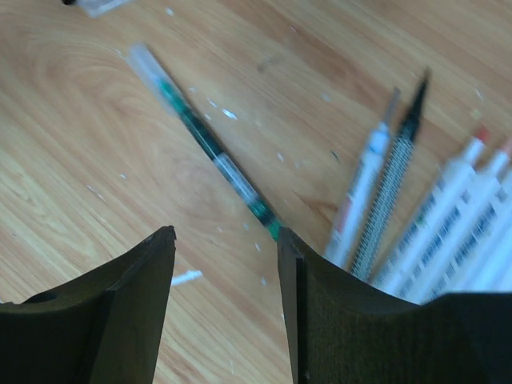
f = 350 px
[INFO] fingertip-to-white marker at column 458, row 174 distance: 11.9 centimetres.
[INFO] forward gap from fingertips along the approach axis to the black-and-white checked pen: 4.9 centimetres.
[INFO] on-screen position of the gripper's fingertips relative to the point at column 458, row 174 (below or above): Below.
